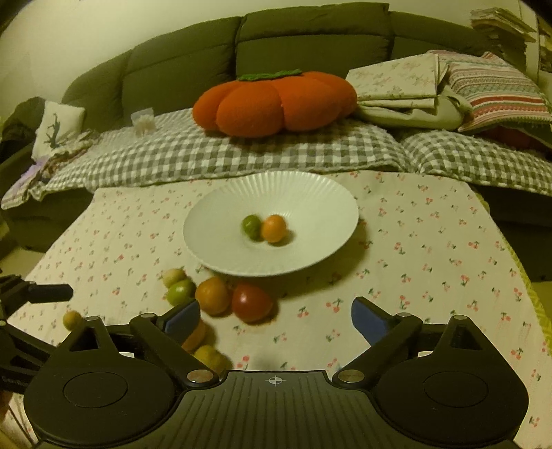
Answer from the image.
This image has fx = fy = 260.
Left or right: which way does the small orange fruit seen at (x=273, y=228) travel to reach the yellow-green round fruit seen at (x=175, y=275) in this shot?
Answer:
left
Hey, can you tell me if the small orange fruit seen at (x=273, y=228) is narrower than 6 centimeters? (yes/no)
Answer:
yes
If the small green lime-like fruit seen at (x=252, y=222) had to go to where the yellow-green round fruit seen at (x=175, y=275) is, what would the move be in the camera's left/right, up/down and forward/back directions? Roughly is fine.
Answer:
8 centimeters left, 6 centimeters down, 4 centimeters back
